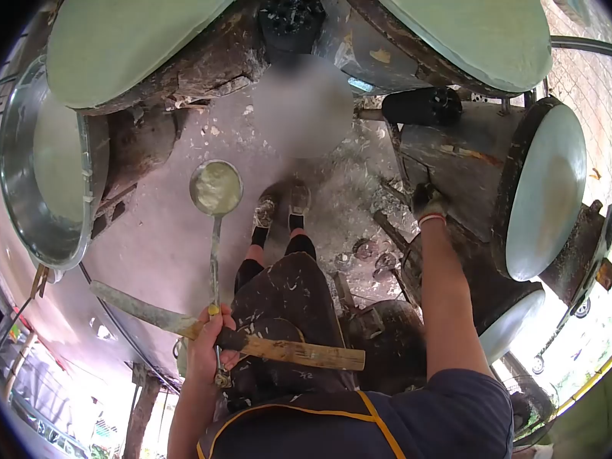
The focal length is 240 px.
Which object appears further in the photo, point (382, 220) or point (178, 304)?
point (178, 304)

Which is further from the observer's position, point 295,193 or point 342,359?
point 295,193

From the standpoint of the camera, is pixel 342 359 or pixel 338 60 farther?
pixel 338 60

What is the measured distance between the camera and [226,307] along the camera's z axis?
0.31 m

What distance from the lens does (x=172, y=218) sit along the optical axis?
108.5cm

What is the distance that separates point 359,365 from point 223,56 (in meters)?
0.53

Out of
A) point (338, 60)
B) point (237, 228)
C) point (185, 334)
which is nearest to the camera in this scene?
point (185, 334)

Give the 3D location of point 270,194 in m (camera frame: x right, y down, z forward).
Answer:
(-0.157, -0.154, 1.019)

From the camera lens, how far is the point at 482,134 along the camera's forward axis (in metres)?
0.34

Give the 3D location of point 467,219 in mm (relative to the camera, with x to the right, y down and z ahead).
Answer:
(371, -25, 449)

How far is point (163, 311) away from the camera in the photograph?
0.26 metres

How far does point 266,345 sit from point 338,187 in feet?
2.98

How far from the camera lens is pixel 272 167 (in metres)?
1.03

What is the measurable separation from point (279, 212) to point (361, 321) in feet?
2.03

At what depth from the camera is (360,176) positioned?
1060mm

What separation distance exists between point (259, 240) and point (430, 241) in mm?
779

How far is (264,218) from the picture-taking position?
1049mm

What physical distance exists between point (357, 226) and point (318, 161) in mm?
393

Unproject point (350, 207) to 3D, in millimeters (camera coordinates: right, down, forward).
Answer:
(218, -110, 1134)

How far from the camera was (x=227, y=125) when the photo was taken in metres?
0.92

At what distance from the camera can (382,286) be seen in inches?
54.91

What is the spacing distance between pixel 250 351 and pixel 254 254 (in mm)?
678

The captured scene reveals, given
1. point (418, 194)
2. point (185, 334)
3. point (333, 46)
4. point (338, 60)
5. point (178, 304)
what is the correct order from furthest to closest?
point (178, 304), point (418, 194), point (338, 60), point (333, 46), point (185, 334)
